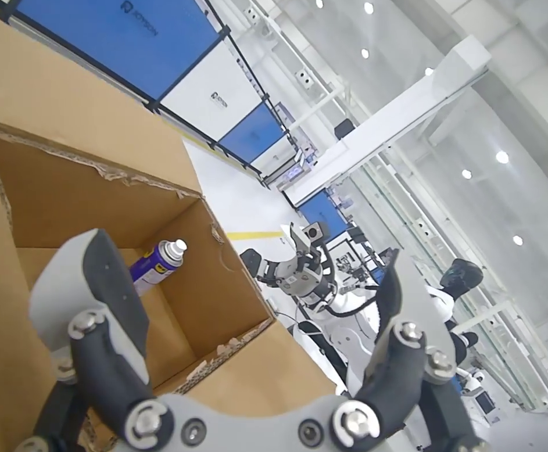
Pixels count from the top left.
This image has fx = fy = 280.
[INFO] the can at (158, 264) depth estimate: 0.346 meters
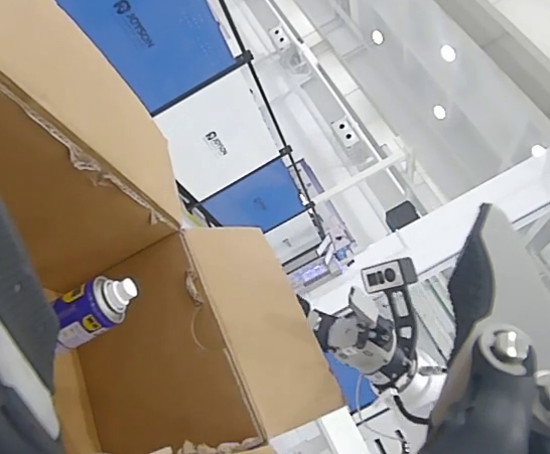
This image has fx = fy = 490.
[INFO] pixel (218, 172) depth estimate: 4.235 meters
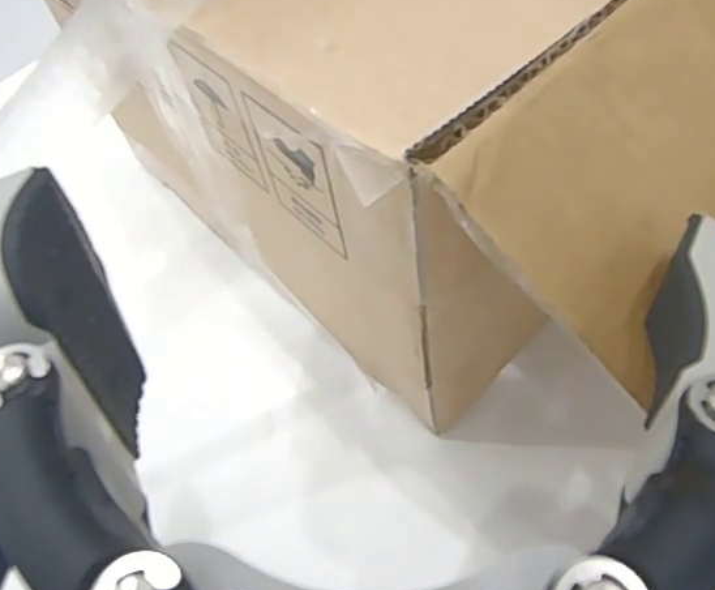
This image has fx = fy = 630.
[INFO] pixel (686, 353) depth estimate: 0.100 meters
